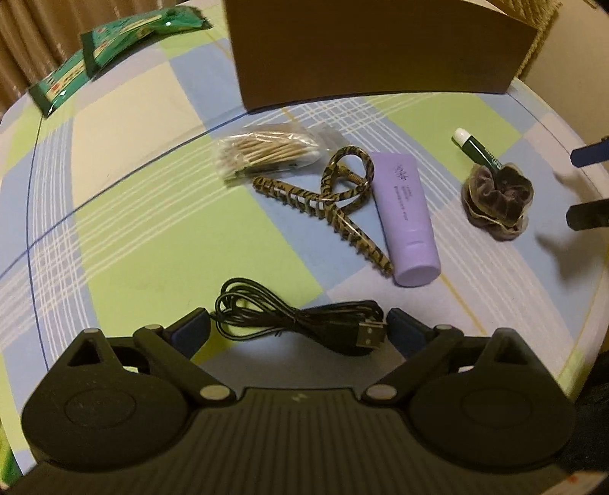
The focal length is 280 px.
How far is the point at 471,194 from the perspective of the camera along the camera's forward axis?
0.17 meters

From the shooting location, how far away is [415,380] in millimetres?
64

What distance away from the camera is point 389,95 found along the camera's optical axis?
0.814 feet

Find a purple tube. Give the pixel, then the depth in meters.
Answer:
(407, 217), 0.161 meters

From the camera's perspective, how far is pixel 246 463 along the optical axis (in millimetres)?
40

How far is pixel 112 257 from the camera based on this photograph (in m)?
0.18

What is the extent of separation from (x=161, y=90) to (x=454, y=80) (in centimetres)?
32.7

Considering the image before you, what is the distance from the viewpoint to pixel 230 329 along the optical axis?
0.522ft

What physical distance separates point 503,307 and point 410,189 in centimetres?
11.1

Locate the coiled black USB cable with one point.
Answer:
[301, 324]

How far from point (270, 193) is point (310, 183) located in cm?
3.2

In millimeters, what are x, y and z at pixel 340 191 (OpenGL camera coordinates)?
(29, 37, -198)

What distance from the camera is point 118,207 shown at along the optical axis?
0.20 metres

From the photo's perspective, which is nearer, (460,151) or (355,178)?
(355,178)

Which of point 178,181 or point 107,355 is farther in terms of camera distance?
point 178,181

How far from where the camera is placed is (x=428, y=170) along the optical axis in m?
0.21

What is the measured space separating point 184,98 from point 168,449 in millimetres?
296

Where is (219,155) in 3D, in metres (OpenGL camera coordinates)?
(-0.058, 0.063, -0.191)

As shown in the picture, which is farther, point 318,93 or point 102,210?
point 318,93
